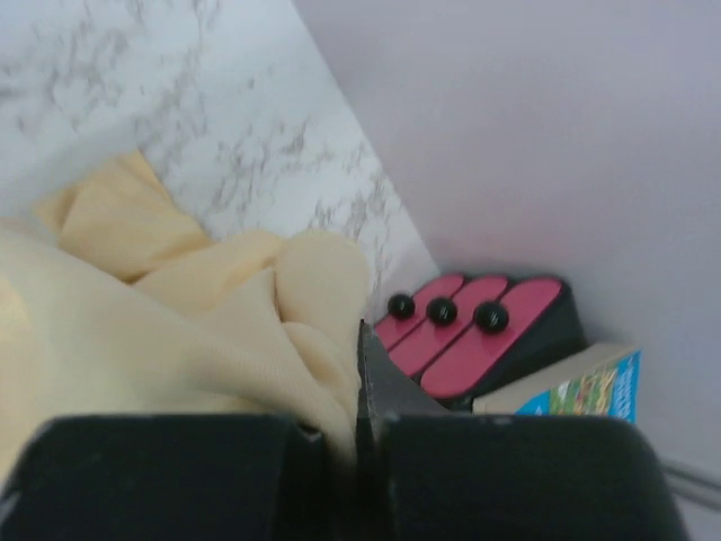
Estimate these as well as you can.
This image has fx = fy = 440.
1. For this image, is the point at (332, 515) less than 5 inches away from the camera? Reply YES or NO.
YES.
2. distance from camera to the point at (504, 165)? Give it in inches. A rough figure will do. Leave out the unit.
15
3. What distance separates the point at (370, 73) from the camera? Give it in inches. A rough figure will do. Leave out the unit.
17
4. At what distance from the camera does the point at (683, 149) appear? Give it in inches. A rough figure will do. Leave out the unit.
11
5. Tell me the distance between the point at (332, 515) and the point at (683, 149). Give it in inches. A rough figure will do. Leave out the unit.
13
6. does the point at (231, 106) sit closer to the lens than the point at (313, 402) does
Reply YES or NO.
NO.
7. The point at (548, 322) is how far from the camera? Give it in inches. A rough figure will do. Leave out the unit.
15
